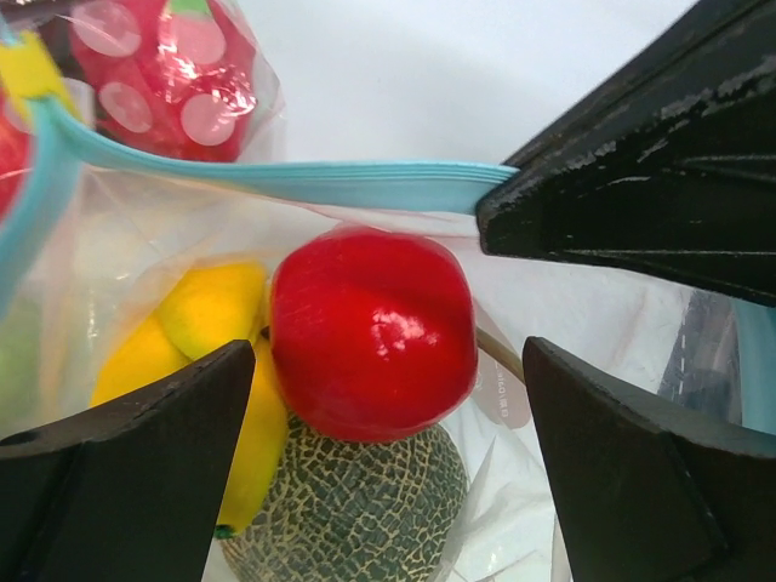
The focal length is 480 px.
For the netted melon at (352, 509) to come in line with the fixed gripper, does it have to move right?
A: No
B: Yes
B: Yes
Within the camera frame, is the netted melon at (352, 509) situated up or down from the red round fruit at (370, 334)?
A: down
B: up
A: down
